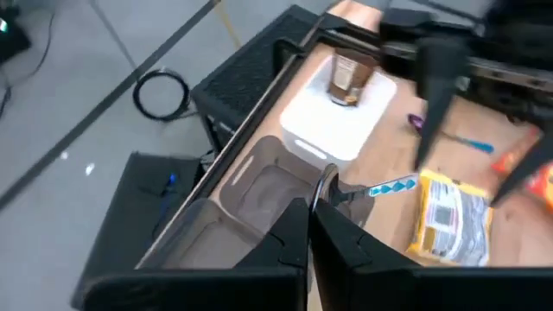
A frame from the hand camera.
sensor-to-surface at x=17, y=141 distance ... 1.49 m.
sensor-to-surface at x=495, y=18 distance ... 0.16 m.
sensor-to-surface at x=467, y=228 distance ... 0.42 m.
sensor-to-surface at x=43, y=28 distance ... 1.90 m.
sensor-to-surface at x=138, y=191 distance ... 0.85 m.
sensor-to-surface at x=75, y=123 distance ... 1.54 m.
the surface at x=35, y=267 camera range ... 1.20 m.
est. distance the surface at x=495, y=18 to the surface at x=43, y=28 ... 2.60 m.
